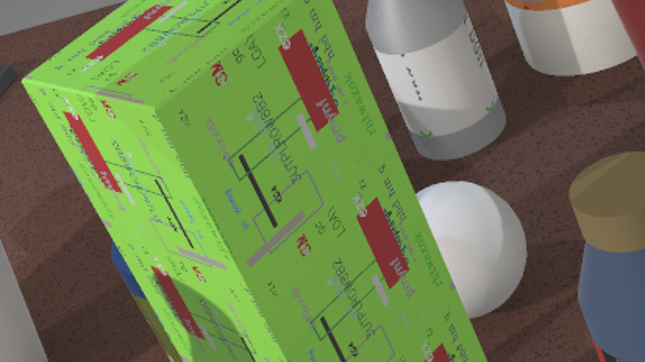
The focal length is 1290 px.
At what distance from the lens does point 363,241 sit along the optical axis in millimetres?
384

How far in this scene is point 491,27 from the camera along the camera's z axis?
74.2 cm

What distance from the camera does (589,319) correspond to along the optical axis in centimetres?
38.9

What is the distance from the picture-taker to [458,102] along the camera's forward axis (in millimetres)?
628

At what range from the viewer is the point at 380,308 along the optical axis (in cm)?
39.3

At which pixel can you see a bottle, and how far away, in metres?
[428, 52], 0.612 metres

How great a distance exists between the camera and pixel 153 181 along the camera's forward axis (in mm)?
357

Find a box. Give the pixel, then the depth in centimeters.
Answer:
(285,247), 36.4 centimeters

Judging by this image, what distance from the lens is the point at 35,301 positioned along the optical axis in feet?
2.253

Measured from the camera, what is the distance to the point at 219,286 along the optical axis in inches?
14.63
